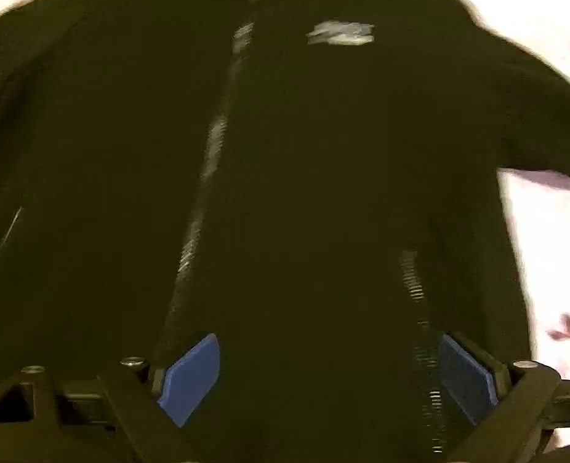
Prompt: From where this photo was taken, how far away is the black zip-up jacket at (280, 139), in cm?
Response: 34.1

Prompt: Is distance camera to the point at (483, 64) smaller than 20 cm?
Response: No

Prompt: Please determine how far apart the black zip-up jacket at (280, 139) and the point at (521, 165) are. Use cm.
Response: 19.9

